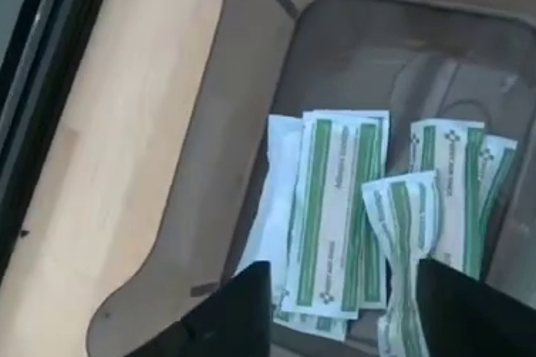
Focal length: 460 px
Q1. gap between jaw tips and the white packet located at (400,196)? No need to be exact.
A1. About 9 cm.

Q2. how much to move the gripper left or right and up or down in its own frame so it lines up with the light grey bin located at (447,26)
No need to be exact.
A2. Right 6 cm, up 6 cm.

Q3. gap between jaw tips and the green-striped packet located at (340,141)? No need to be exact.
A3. About 11 cm.

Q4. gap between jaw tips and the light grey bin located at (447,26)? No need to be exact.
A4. About 15 cm.

